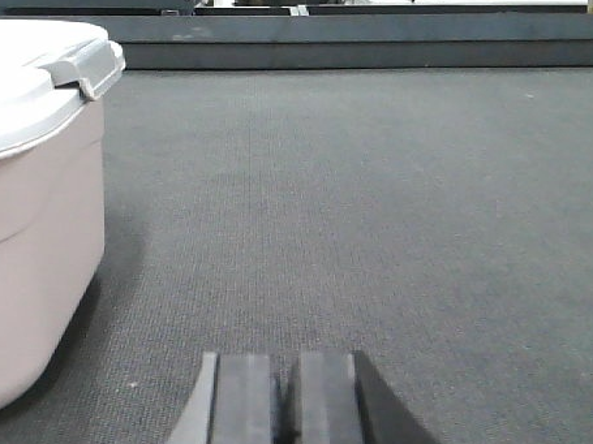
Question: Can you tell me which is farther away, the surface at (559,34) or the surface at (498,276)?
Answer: the surface at (559,34)

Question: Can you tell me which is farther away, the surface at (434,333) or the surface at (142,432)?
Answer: the surface at (434,333)

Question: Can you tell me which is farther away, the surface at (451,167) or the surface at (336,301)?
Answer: the surface at (451,167)

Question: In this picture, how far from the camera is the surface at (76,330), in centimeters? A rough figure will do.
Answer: 36 cm

